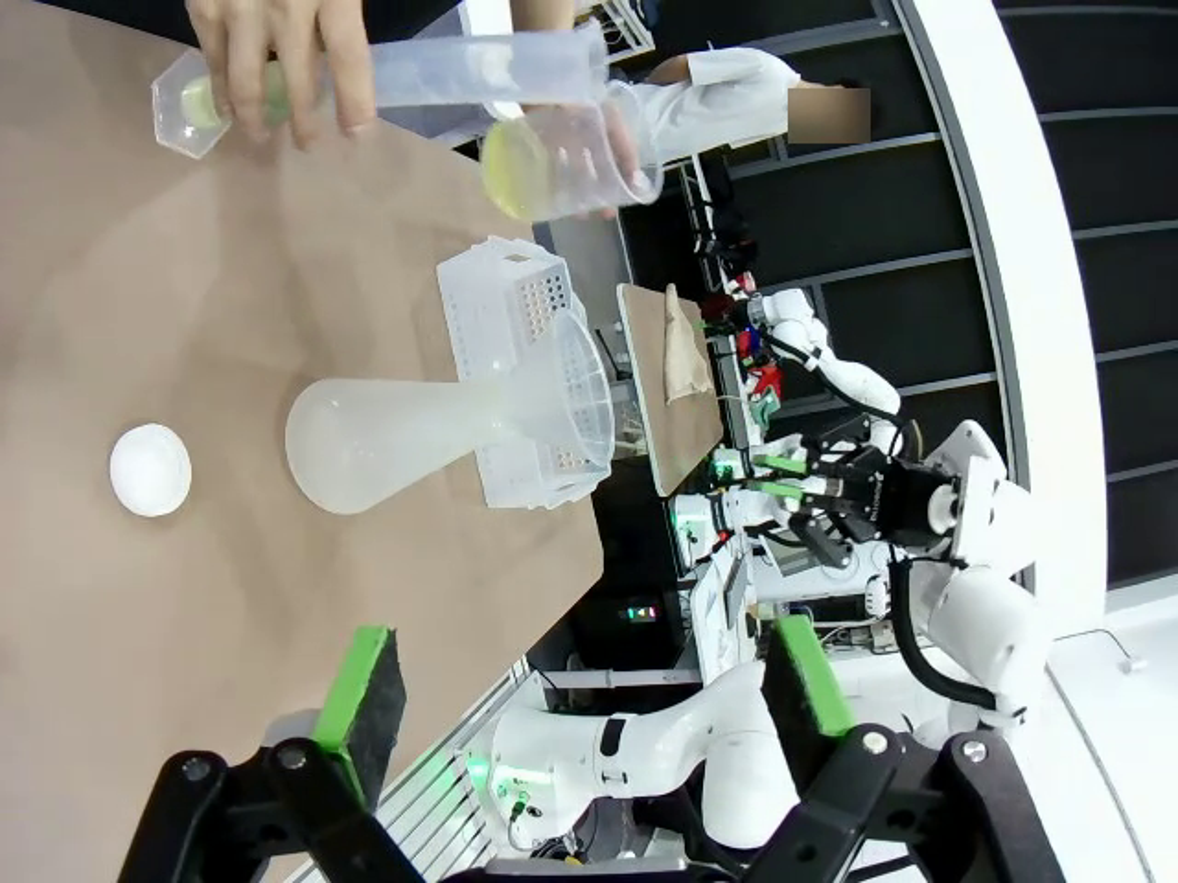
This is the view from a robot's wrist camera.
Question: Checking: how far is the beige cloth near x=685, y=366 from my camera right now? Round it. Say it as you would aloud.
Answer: Two hundred twenty-two centimetres

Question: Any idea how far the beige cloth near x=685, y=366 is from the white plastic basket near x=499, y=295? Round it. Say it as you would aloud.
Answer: One hundred sixty-three centimetres

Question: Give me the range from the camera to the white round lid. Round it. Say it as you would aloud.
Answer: Thirty-three centimetres

